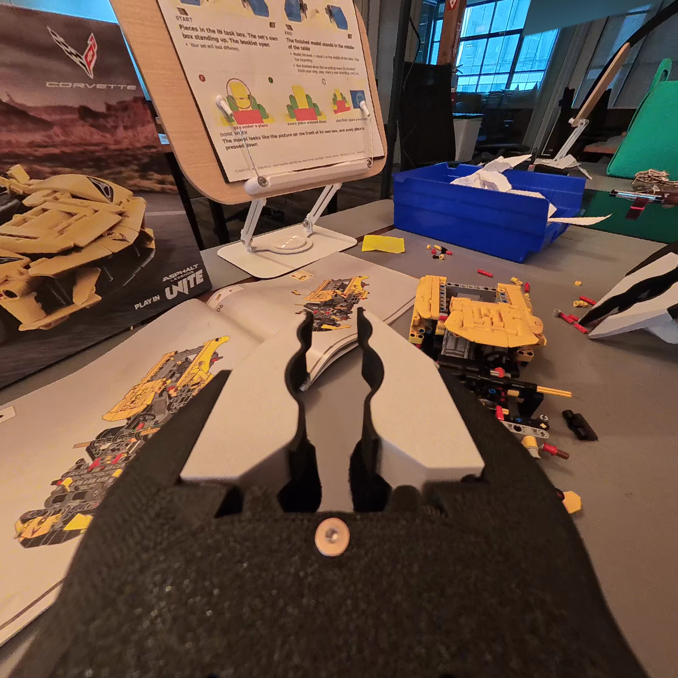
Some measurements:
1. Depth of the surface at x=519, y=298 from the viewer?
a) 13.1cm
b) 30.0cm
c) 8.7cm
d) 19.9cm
b) 30.0cm
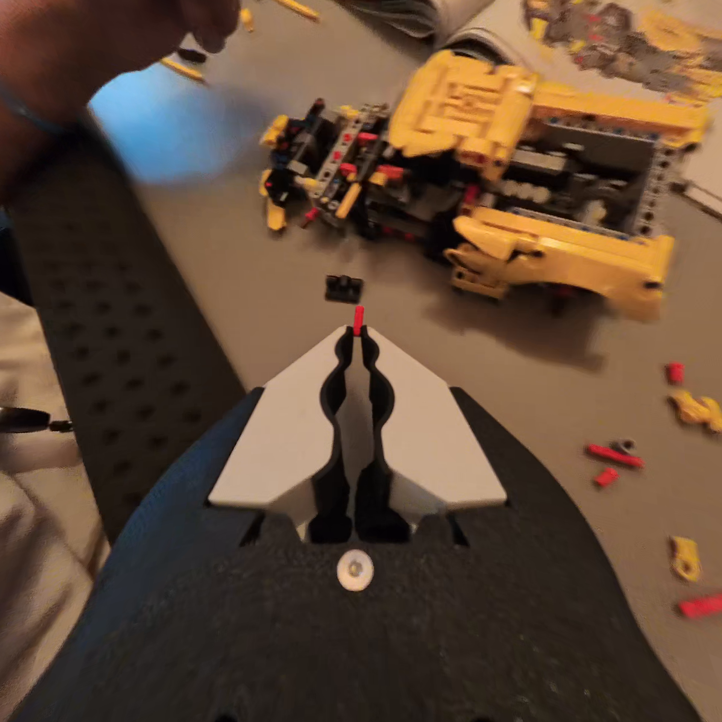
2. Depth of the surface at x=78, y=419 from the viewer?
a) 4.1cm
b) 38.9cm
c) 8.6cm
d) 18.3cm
d) 18.3cm
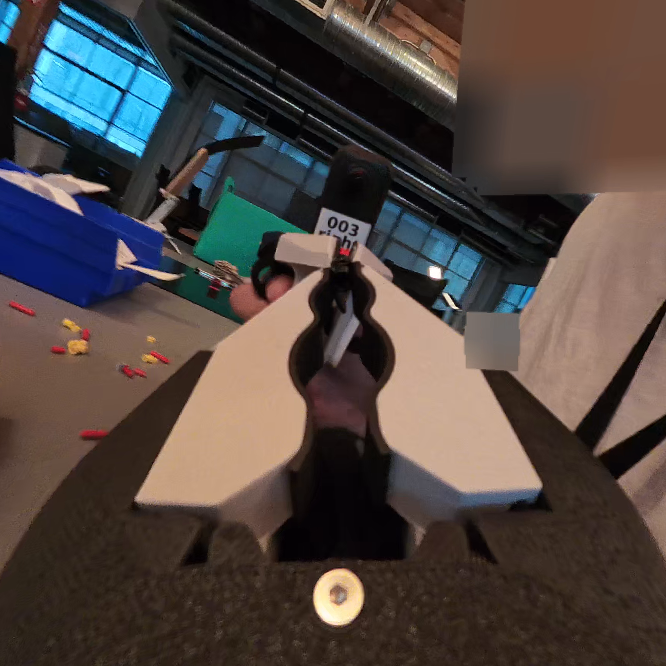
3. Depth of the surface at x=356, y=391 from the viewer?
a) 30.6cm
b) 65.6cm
a) 30.6cm
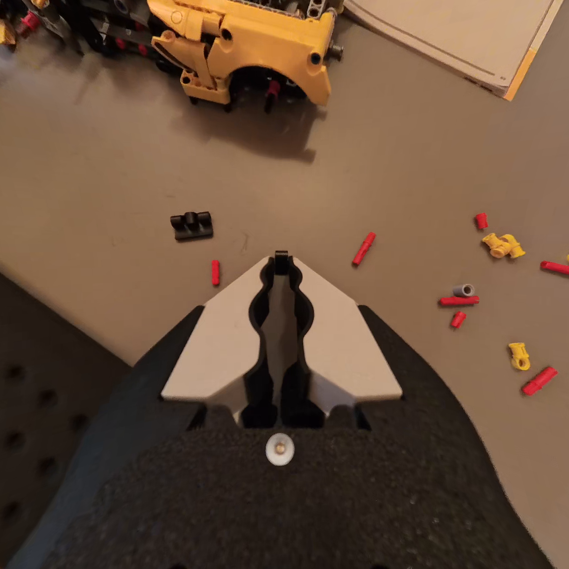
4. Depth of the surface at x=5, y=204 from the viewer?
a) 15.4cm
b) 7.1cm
a) 15.4cm
